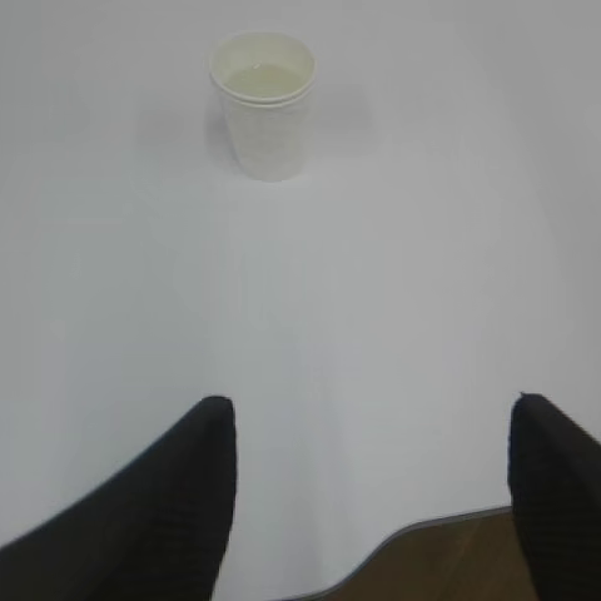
Hey, how wide's the paper cup, in centimeters? No need to be exact. Tell me briefly. The real-world width of the paper cup is close to 6 cm.
So how long's the paper cup, in centimeters? No need to be exact. Tell me briefly. The longest side of the paper cup is approximately 10 cm.
